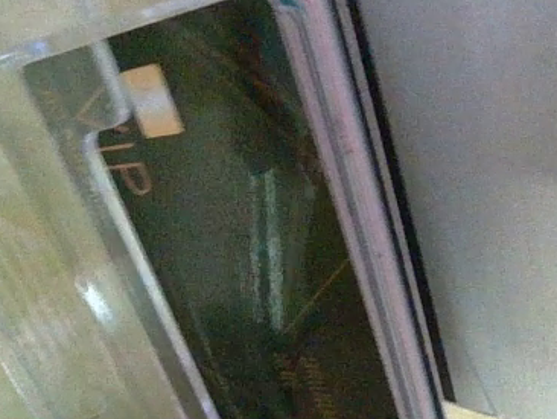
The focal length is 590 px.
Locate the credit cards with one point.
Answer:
(257, 256)

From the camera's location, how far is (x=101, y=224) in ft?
0.47

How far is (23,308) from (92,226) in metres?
0.02

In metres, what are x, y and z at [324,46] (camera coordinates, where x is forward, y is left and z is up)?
(0.087, -0.007, 0.024)

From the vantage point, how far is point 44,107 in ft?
0.43

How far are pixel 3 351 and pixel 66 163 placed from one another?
44mm

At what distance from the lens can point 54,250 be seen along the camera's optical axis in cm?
13.7

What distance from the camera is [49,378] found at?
140mm

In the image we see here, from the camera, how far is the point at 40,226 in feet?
0.44

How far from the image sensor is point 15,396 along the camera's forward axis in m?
0.14

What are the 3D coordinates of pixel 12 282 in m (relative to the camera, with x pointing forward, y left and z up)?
(0.133, 0.059, -0.016)

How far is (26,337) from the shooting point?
0.14m

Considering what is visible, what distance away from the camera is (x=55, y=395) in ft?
0.46
